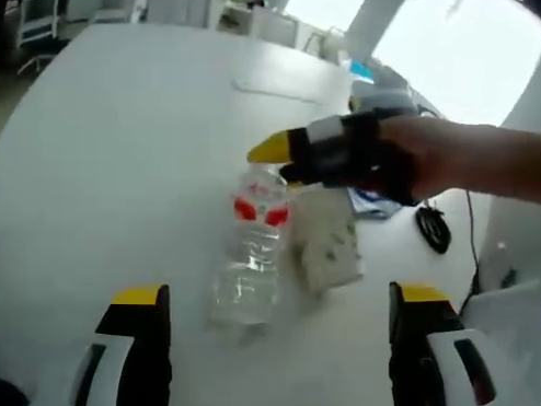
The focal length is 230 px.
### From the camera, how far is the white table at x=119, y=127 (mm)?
Around 250 mm.

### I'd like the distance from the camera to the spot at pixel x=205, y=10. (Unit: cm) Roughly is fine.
Around 108 cm.

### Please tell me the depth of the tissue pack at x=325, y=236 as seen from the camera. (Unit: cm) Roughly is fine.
Around 20 cm.

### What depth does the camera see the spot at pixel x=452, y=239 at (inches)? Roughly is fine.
Around 16 in.

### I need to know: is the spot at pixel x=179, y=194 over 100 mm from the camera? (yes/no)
Yes.

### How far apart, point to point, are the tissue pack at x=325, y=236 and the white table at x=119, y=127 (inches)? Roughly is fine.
Around 11 in.

